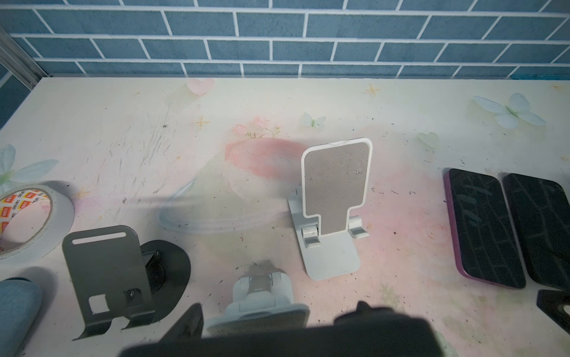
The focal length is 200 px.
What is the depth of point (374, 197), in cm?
28.8
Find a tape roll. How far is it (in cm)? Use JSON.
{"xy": [56, 231], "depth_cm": 24.6}
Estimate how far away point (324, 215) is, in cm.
20.5
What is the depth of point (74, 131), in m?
0.338
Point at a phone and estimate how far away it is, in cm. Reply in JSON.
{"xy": [487, 261], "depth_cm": 24.2}
